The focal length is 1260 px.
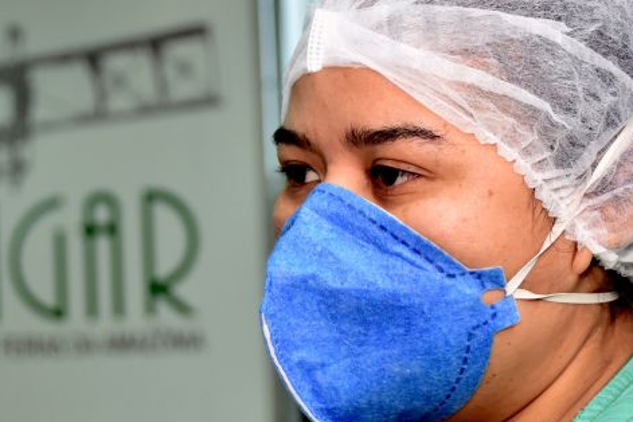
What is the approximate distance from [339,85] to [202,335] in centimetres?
216

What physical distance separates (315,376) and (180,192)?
2145mm

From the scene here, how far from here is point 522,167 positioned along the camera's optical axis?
1126mm

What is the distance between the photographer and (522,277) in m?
1.12

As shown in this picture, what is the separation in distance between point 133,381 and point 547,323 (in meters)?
2.33

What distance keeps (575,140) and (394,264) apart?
0.67 feet

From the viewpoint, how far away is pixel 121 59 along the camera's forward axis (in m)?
3.32

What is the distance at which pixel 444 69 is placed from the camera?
44.1 inches

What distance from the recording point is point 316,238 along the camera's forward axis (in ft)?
3.79

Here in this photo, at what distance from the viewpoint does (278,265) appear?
3.85ft

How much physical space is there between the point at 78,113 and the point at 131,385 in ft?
2.43

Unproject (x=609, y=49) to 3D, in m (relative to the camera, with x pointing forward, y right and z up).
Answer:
(1.15, 0.27, 0.15)

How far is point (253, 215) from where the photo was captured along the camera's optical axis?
3.19 m

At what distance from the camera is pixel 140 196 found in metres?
3.31

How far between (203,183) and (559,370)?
7.12 feet

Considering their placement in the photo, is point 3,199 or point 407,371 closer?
point 407,371

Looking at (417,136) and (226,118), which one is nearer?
(417,136)

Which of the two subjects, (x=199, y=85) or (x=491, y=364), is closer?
(x=491, y=364)

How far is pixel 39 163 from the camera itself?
11.3 feet

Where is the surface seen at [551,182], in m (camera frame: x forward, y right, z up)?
(1.13, 0.21, 0.03)

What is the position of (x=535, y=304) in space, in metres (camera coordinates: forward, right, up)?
(1.13, 0.20, -0.08)
